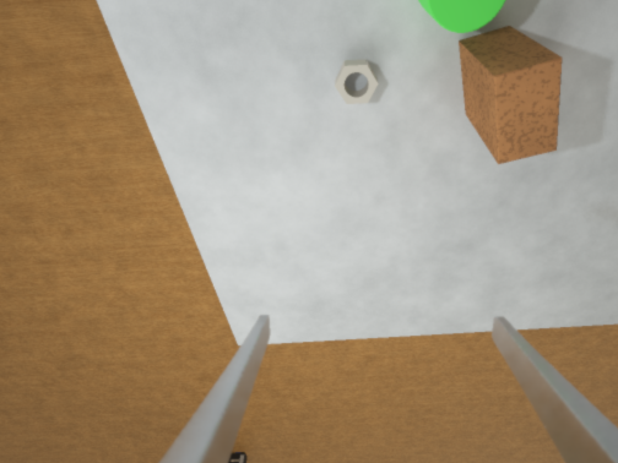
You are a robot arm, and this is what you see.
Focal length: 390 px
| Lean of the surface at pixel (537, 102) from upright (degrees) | 90 degrees |
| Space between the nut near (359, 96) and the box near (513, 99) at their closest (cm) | 7.2 centimetres |
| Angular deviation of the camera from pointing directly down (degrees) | 39 degrees |
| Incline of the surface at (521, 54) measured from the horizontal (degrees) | 90 degrees |
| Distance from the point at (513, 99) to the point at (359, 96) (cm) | 13.1 centimetres |
